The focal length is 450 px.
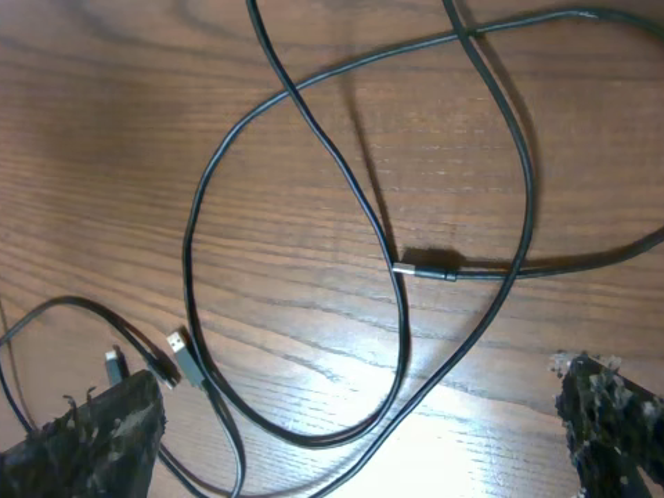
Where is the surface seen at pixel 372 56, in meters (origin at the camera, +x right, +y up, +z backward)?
(0.024, 0.111, -0.255)

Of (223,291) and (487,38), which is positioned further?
(223,291)

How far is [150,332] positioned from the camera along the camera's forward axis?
33.8 centimetres

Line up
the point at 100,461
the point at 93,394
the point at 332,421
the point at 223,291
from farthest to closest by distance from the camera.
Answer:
the point at 93,394, the point at 223,291, the point at 332,421, the point at 100,461

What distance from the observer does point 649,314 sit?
0.715 ft

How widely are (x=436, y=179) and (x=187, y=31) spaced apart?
194 mm

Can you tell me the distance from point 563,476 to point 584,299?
10.0cm

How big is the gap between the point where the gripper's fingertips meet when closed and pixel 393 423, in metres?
0.19

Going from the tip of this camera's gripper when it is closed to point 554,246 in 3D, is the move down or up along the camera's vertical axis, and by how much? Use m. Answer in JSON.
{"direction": "up", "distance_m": 0.036}

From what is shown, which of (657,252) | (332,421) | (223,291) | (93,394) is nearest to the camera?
(657,252)

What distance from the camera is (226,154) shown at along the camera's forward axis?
0.980 feet

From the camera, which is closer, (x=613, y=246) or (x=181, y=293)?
(x=613, y=246)

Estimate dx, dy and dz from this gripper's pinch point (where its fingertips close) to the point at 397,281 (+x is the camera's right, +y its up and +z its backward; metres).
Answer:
(0.035, 0.015, -0.166)

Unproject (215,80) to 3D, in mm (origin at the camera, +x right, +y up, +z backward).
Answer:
(-76, 110, -296)

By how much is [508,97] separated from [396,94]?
61 millimetres

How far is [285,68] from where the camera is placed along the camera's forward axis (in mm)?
277

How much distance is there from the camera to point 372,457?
28.2 centimetres

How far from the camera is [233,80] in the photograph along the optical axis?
291 millimetres

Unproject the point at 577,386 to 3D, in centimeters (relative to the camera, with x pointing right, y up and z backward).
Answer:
(4.9, -2.7, -8.7)

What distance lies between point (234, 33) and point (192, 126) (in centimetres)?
6.6

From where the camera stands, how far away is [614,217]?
0.720ft

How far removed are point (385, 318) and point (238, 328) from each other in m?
0.10

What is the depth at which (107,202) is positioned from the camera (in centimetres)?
34.0

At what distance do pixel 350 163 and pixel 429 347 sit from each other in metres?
0.12

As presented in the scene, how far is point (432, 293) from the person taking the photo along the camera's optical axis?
258 mm

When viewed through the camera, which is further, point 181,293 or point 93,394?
point 93,394

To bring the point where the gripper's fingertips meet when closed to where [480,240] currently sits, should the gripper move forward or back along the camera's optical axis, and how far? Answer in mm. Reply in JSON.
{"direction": "forward", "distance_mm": 150}
